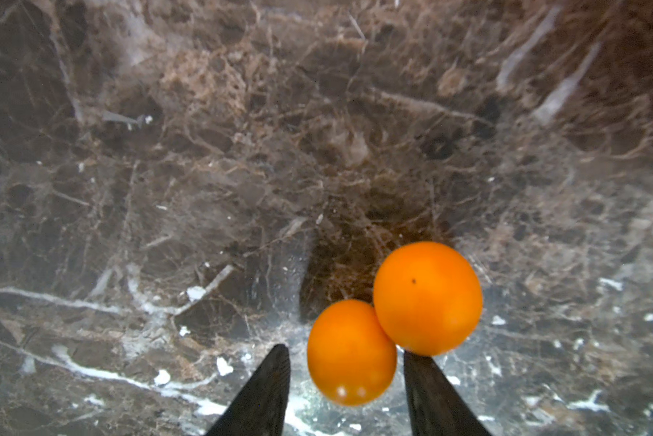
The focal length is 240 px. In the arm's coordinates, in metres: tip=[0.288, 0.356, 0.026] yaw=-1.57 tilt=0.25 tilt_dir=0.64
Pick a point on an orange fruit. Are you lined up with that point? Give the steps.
Orange fruit: pixel (352, 351)
Where the gripper would land: (348, 356)
Offset right in the image ≈ 0.003 m
Offset up in the image ≈ 0.013 m
Image right, in the arm's axes = (cos(yaw), sin(yaw)) = (cos(-1.57), sin(-1.57)) = (0.001, -1.000)
Image up, in the arm's axes = (-sin(yaw), cos(yaw)) = (1.000, 0.001)
Move = offset right · image right + offset up · image up = 0.003 · (0.001, -1.000) + 0.013 · (1.000, 0.001) = (0.013, -0.003) m
New position = tip + move = (0.288, 0.356) + (0.013, -0.003) = (0.301, 0.353) m
Length of the move = √(0.013² + (-0.003)²) = 0.013 m
Lined up (within 0.02 m)? 0.013 < 0.02, so yes
